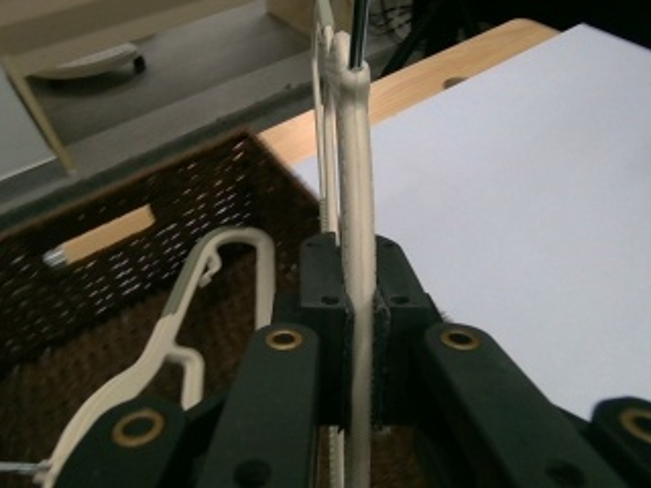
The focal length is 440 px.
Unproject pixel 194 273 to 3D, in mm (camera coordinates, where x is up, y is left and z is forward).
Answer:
(-23, 101, 334)

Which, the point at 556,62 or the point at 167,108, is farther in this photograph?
the point at 167,108

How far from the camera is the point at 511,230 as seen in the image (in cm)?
43.2

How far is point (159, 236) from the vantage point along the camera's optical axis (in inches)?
13.69

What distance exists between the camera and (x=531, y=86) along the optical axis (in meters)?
0.591

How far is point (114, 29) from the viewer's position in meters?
1.240

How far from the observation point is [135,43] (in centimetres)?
188.3

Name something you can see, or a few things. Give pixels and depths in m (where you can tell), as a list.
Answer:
- basket (1, 295): 0.289 m
- cream hanger (357, 192)

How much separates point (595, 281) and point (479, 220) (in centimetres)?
11.1

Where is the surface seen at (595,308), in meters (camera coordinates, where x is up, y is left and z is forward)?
(-0.054, -0.224, 0.379)

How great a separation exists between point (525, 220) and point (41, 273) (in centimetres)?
42.2

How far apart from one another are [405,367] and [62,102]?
190.9 centimetres

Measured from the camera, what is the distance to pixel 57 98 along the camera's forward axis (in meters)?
1.623

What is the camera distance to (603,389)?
33.5cm

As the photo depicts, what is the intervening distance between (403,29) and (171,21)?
101.4 centimetres

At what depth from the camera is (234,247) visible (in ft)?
1.323

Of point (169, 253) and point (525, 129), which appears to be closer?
point (169, 253)

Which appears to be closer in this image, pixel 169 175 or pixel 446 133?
pixel 169 175
